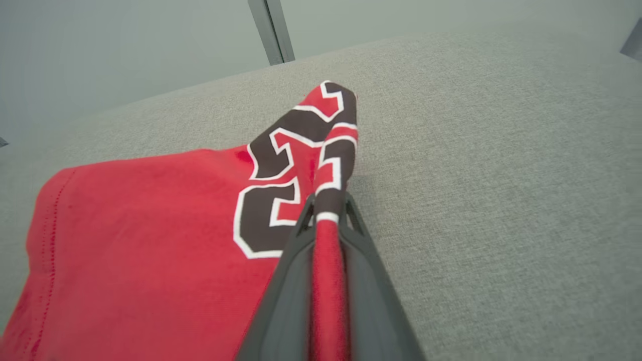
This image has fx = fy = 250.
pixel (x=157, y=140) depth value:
26.3 centimeters
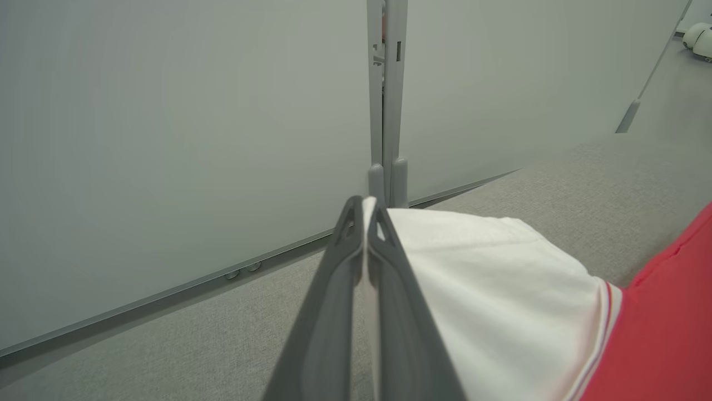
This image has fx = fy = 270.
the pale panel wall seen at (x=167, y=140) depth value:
43.4 centimeters
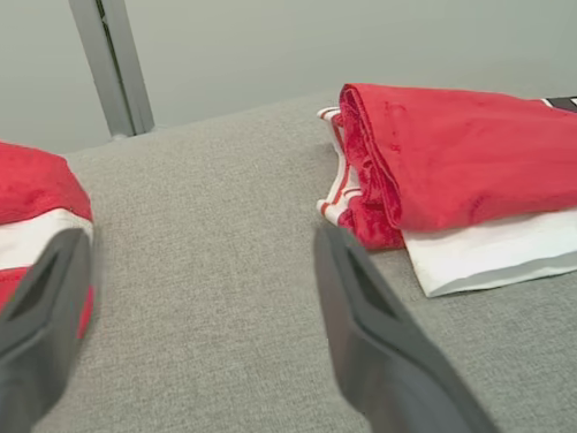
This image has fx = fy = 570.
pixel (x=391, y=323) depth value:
8.9 centimeters
